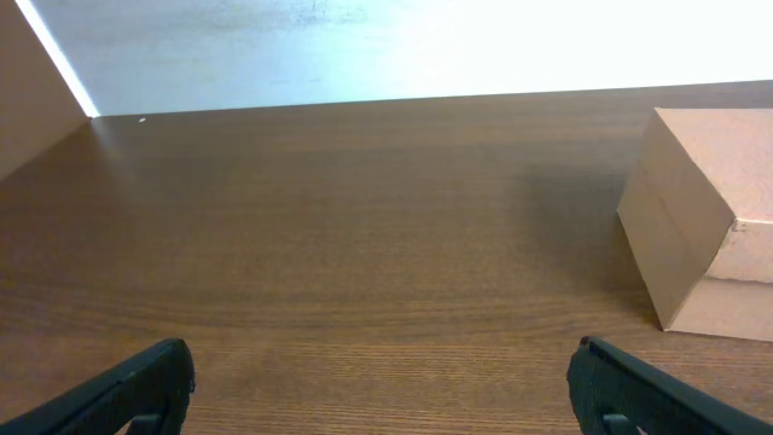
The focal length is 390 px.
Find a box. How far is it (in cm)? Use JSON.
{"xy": [696, 203], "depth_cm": 23.4}
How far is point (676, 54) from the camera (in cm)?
53.6
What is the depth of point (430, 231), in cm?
36.4
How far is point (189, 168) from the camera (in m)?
0.50
